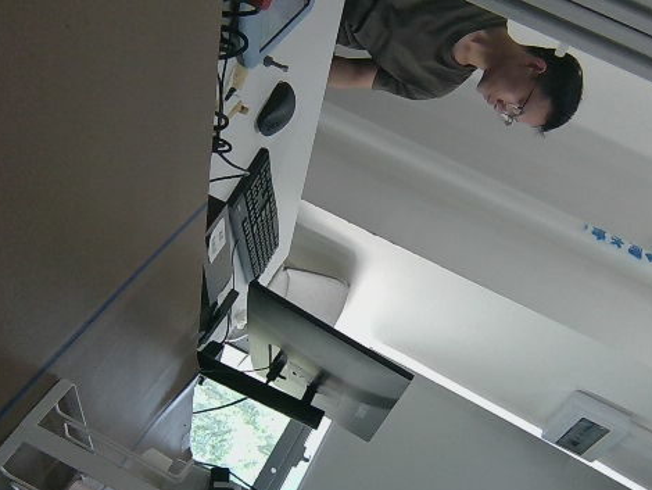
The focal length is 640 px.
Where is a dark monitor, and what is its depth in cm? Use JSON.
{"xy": [328, 369], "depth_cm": 118.2}
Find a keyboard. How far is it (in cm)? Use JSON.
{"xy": [251, 203], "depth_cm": 128.3}
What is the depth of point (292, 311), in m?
1.07
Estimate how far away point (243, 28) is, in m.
0.86
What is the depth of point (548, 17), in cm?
49.4
